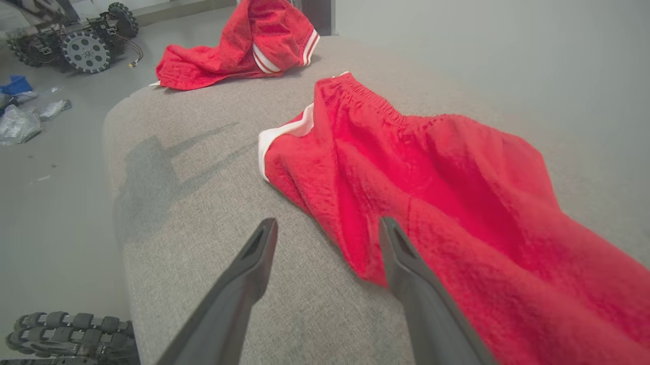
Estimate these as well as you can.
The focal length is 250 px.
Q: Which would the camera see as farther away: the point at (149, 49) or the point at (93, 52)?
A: It's the point at (149, 49).
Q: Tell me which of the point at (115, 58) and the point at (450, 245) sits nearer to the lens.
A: The point at (450, 245) sits closer.
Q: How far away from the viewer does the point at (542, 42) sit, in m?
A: I'd say 0.465 m.
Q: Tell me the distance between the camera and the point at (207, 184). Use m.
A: About 0.239 m.
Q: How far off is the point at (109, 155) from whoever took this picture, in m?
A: About 0.294 m.
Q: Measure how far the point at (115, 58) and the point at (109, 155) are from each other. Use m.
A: Somewhere around 1.639 m.
